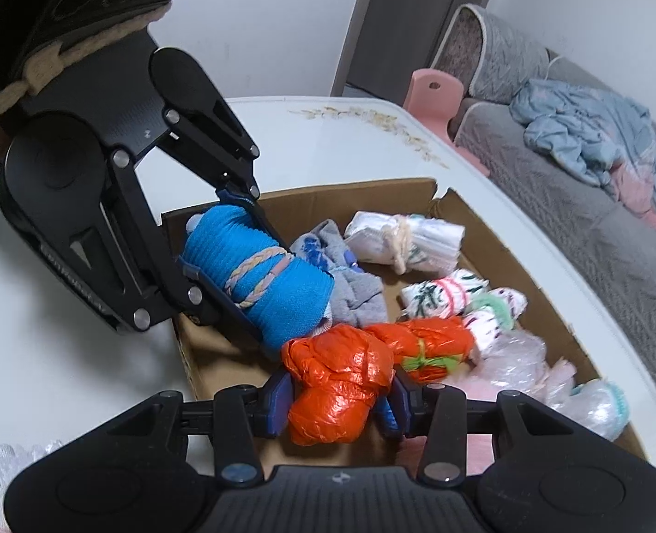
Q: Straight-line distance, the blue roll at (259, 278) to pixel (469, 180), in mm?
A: About 346 millimeters, straight-line.
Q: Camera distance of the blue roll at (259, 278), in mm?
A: Approximately 158 millimeters.
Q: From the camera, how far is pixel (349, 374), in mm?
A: Its depth is about 131 millimeters.
